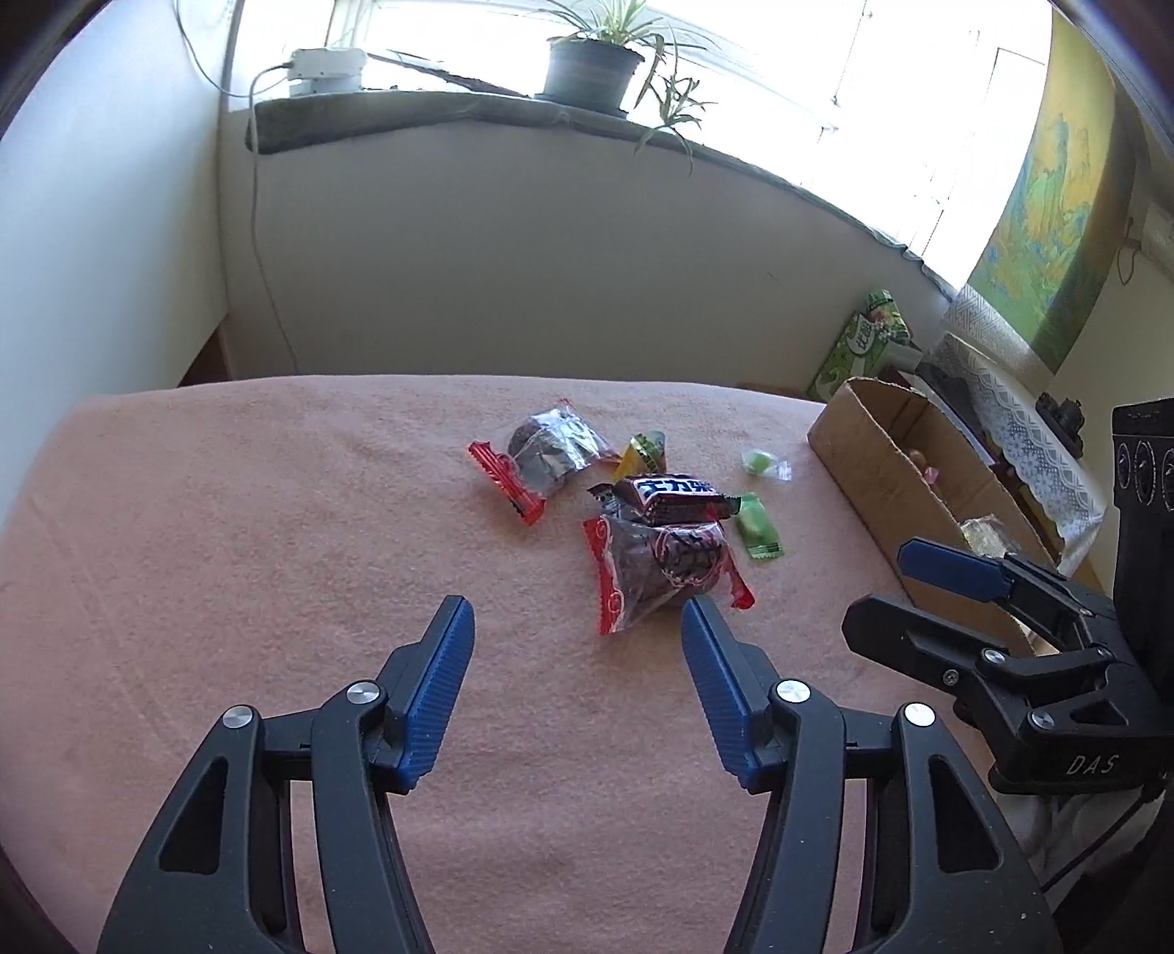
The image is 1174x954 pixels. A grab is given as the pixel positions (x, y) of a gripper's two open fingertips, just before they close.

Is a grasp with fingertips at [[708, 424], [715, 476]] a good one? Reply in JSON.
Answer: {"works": false, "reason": "misses"}

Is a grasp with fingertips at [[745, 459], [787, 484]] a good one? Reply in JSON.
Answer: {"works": false, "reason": "too_narrow"}

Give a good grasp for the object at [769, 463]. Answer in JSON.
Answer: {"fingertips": [[754, 441], [776, 504]]}

